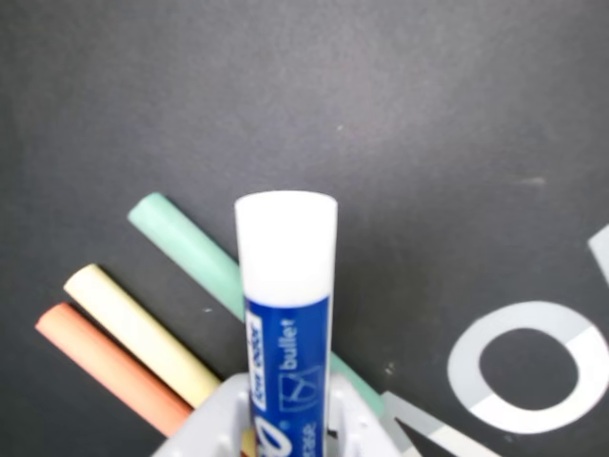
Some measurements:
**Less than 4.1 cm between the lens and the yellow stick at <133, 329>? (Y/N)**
N.

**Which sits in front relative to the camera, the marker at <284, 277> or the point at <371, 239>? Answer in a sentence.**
The marker at <284, 277> and the point at <371, 239> differ in depth, and the closer of them is the marker at <284, 277>.

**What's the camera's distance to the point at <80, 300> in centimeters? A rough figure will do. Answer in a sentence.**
In camera coordinates, the point at <80, 300> has a depth of 9 cm.

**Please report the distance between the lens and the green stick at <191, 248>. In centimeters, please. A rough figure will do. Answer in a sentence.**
The green stick at <191, 248> appears at a camera distance of 8 cm.

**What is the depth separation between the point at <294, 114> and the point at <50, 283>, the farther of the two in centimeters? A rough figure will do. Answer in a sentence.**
Behind the point at <294, 114>, at a greater camera distance, sits the point at <50, 283>, by 2 cm.

